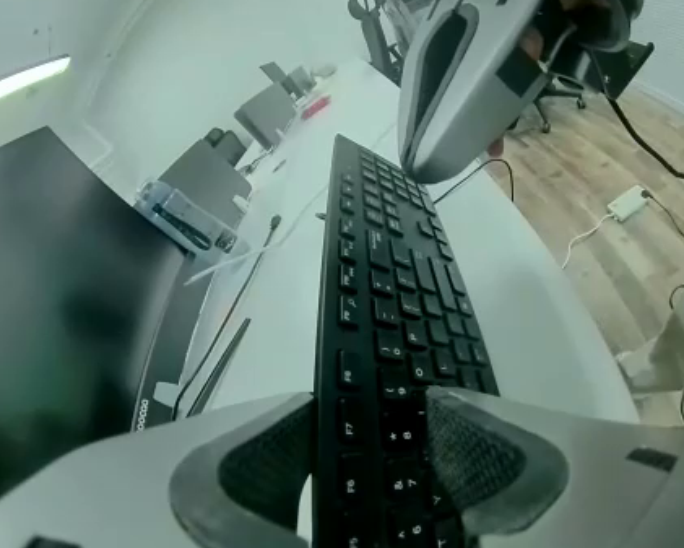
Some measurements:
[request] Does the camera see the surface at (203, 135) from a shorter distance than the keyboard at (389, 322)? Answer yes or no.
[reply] No.
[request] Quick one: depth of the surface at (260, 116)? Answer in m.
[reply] Around 1.073 m.
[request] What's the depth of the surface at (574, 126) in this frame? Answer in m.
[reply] It's roughly 1.042 m from the lens.
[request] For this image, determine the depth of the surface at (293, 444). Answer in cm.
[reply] The depth is 8.6 cm.
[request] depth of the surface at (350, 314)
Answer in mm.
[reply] 125 mm or so.
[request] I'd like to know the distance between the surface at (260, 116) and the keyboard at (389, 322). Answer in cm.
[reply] 131.3 cm
